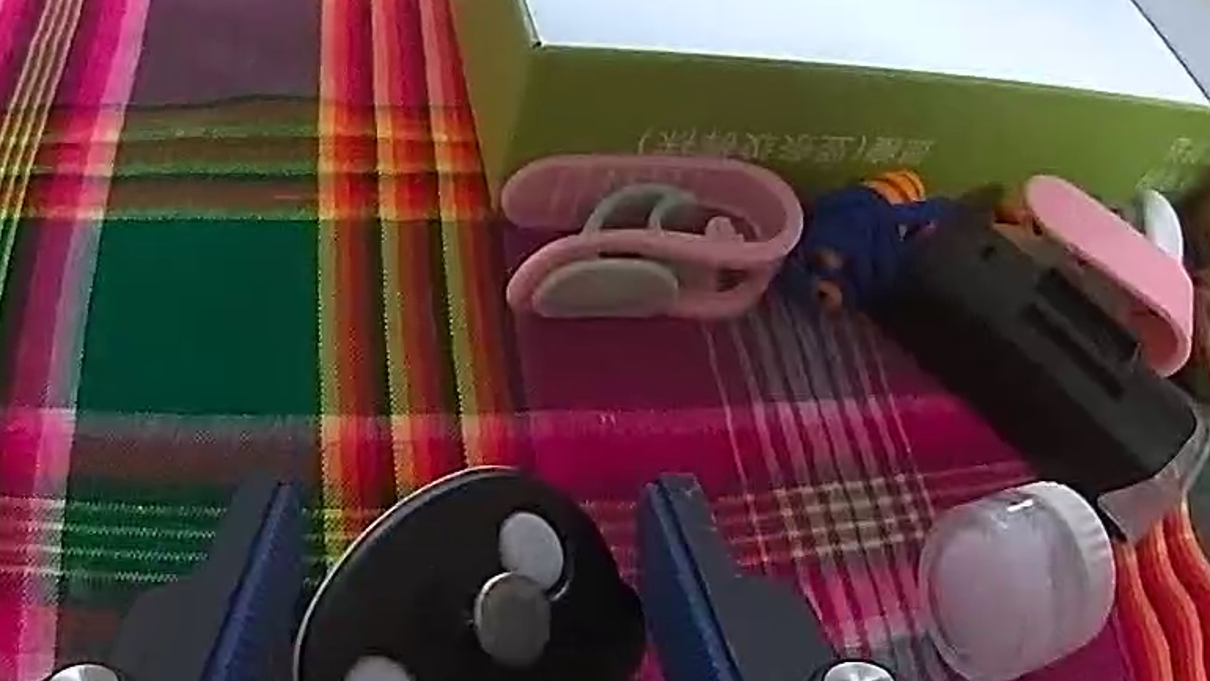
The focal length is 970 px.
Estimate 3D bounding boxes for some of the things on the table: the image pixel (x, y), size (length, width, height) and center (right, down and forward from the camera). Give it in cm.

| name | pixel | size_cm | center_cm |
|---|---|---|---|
| pink plastic clip | [692, 239] | [4.9, 2.4, 1.8] | [0.8, -1.5, 15.7] |

